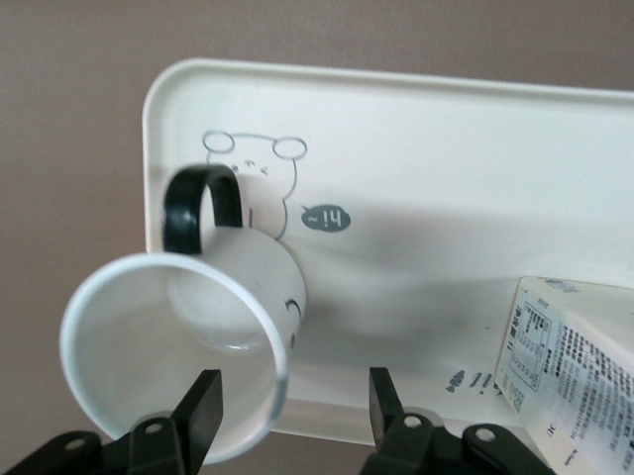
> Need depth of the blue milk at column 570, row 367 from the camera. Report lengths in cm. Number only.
16.9
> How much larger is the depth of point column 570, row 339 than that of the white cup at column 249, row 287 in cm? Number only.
2.3
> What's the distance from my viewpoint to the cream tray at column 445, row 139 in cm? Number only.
20.3
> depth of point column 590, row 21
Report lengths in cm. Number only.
18.7
